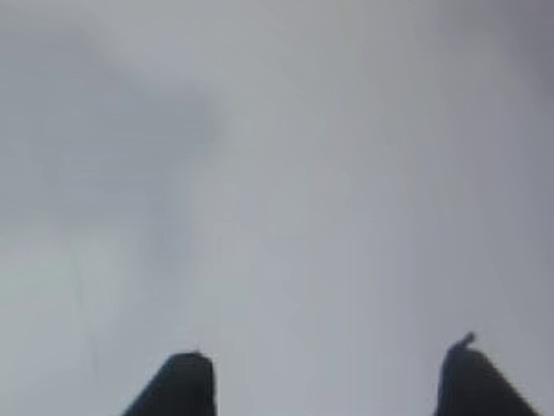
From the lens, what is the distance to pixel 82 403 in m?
0.290

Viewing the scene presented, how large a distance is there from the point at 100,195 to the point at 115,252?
1.9cm

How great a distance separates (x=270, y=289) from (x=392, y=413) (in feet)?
0.183

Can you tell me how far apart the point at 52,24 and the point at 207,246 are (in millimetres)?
85

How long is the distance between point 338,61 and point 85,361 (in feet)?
0.407

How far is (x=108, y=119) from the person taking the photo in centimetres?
28.8

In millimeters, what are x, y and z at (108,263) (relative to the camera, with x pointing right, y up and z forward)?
(-53, -17, 290)

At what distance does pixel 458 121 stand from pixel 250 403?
4.44 inches

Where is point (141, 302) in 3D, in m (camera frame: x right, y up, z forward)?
(-0.043, -0.030, 0.290)

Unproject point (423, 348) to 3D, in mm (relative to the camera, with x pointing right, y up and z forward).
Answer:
(47, -45, 293)

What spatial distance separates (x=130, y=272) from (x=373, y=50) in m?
0.105

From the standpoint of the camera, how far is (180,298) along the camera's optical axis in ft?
0.953

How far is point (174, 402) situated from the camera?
103 millimetres

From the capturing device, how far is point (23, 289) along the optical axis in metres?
0.289

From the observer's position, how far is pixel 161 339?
0.291 meters

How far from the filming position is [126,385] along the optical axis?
29.1 centimetres

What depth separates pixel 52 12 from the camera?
11.31 inches

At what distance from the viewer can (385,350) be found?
0.293 metres
